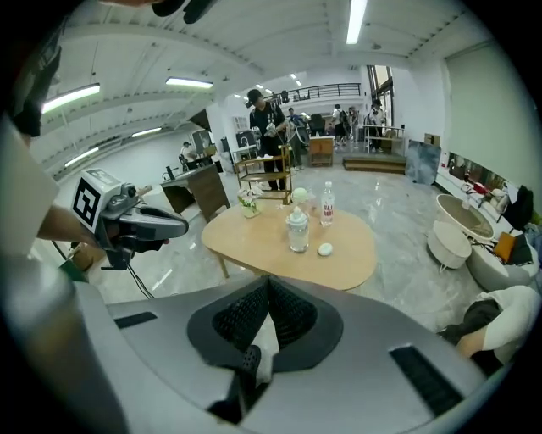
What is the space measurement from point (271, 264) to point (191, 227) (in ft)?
5.72

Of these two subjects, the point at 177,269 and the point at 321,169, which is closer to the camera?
the point at 177,269

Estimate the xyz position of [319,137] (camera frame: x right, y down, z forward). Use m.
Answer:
(1.173, -1.833, 2.724)

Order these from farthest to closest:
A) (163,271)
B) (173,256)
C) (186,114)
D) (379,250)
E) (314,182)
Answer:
(186,114), (314,182), (173,256), (163,271), (379,250)

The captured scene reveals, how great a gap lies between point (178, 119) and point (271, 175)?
5.01 m

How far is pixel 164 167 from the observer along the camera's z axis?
4.17 m

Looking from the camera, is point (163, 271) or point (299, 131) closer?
point (163, 271)

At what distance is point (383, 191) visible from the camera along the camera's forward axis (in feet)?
5.31

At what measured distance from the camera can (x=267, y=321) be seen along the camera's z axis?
0.65 meters

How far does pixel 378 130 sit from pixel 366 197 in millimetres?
2543

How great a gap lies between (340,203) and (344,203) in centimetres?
5.6

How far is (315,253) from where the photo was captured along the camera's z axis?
19.73 inches

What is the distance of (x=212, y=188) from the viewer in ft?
5.00

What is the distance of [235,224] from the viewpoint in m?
0.80

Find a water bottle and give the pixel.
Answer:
(328,205)

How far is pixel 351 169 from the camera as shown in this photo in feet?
8.25

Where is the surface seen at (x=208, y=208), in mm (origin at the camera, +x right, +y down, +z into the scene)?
(-778, -57, 1502)

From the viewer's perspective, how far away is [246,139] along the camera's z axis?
3669mm
